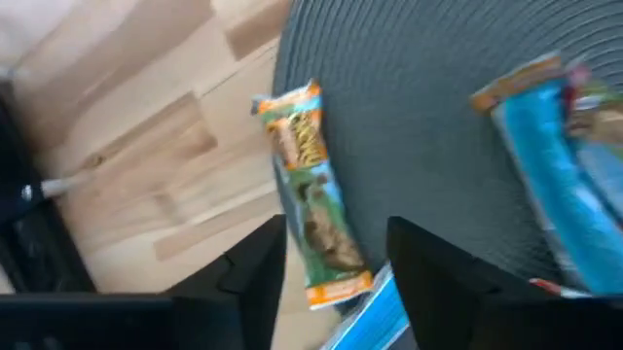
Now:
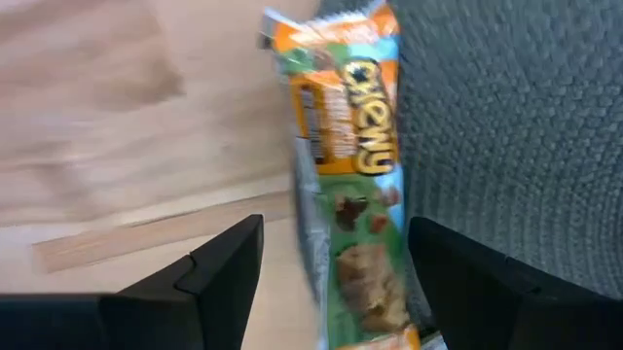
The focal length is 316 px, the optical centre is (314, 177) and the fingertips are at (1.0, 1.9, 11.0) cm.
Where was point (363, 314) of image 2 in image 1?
[323, 253]
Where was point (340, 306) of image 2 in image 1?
[311, 250]
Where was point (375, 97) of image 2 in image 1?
[307, 127]
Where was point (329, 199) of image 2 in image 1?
[293, 184]
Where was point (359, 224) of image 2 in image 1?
[308, 195]
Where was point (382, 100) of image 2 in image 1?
[311, 128]
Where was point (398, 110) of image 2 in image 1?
[320, 131]
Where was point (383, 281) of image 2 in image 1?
[329, 230]
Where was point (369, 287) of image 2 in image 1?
[321, 234]
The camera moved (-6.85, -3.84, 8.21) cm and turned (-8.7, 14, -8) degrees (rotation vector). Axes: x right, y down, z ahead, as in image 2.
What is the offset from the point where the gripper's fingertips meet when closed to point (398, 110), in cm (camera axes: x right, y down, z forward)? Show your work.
Same point in image 1: (320, 131)
Lens distortion: small
Corrected for the turn = (320, 131) rotated by (8.7, -14, 8) degrees = (251, 74)
Shift in x = 251 - 398 = -147 px
Pixels from centre = 251 - 314 = -63 px
Depth = (focal length * move right - pixels from centre * move ahead) / shift = (316 * (-6.85) - (-63) * 8.21) / (-147) = (-2164.6 - (-517.23)) / (-147) = -1647.37 / (-147) = 11.2 cm
Right of the camera = (x - centre x) * depth / focal length = (398 - 314) * 11.2 / 316 = 3.0 cm
Down from the camera = (y - centre y) * depth / focal length = (110 - 177) * 11.2 / 316 = -2.4 cm
Offset = (right, down, depth) - fingertips = (3.0, -2.4, 11.2) - (1.0, 1.9, 11.0) = (2.0, -4.3, 0.2) cm
Between the fingers? no
